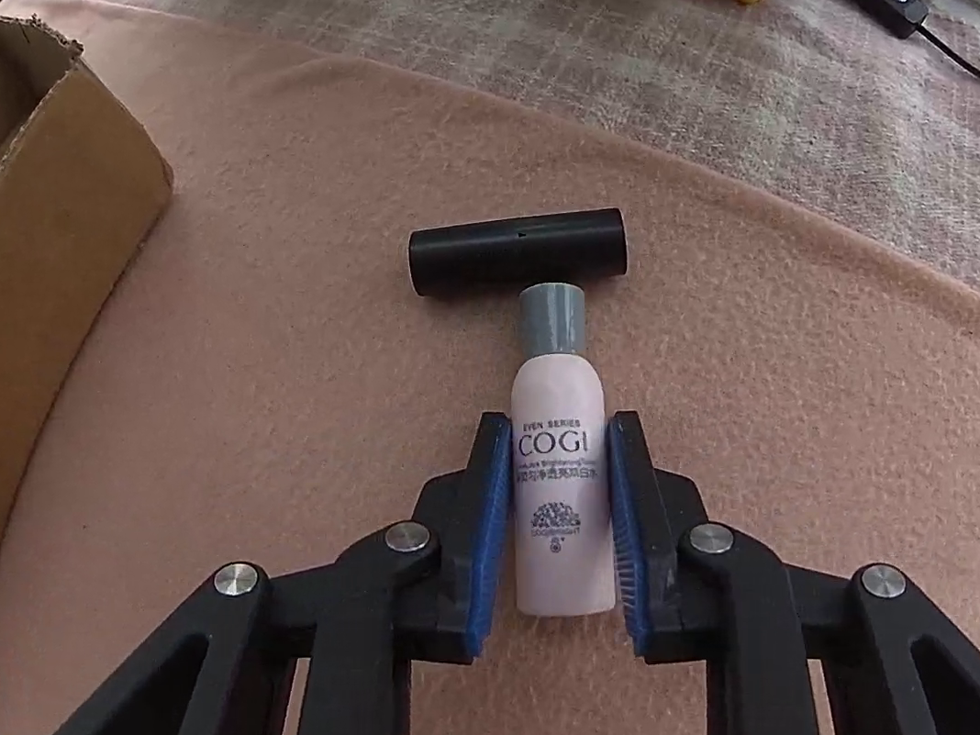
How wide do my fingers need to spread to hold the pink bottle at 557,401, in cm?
1.9 cm

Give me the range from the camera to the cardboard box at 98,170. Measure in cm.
12.0 cm

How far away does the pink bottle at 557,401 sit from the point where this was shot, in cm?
11.3 cm

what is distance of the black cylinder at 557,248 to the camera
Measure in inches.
5.2 in

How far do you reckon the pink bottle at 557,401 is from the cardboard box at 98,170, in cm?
14.3 cm

